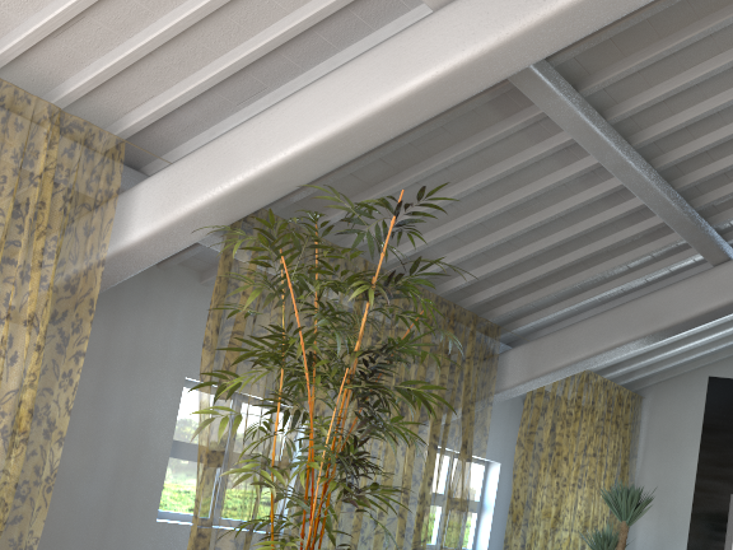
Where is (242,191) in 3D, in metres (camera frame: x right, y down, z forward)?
(-0.59, -0.40, 5.34)

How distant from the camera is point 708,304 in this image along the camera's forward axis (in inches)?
332

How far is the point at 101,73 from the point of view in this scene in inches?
202

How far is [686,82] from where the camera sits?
6392 mm

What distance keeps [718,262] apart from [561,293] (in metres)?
1.23

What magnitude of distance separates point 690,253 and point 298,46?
451cm

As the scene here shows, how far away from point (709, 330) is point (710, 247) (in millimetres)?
2787

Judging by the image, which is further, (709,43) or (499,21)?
(709,43)

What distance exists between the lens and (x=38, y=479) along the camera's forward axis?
30.4 ft

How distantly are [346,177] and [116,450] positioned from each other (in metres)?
2.16

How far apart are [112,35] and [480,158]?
2569mm

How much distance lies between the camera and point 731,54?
20.6ft

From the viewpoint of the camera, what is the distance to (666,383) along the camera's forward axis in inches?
465

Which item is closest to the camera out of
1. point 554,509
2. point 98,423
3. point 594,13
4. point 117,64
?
point 594,13

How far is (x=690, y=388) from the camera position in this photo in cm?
1166

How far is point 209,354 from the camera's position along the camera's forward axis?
1281 centimetres

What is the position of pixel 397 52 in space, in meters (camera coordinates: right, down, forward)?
(0.13, -0.97, 4.97)

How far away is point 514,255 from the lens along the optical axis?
8126mm

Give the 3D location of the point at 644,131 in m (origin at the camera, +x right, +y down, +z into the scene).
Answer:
(1.67, -0.86, 6.91)

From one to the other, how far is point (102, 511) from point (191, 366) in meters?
1.12

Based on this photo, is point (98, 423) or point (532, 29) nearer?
point (532, 29)

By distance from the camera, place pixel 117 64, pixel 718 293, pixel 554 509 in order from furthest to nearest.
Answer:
1. pixel 554 509
2. pixel 718 293
3. pixel 117 64

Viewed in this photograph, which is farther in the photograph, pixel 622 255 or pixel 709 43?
pixel 622 255
